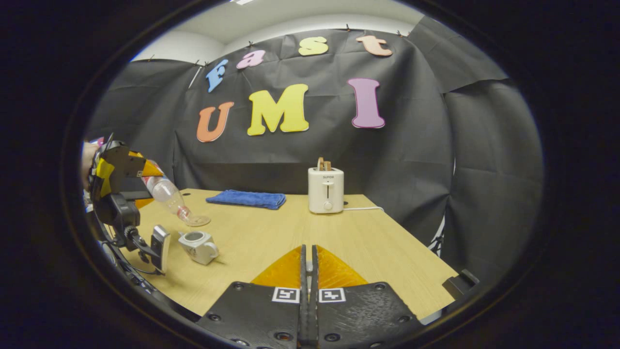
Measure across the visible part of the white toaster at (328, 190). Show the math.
True span ≈ 11.4 cm
Opposite edges: (308, 190), (343, 190)
Apparent span = 343 − 308 = 35 px
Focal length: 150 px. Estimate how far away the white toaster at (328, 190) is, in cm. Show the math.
Depth = focal length × true span / apparent span = 150 × 11.4 / 35 = 48.9 cm
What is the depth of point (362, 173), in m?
0.696
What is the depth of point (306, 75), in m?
0.656
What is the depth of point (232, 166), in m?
0.759
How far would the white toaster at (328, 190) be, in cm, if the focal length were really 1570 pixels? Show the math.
Depth = focal length × true span / apparent span = 1570 × 11.4 / 35 = 511.4 cm
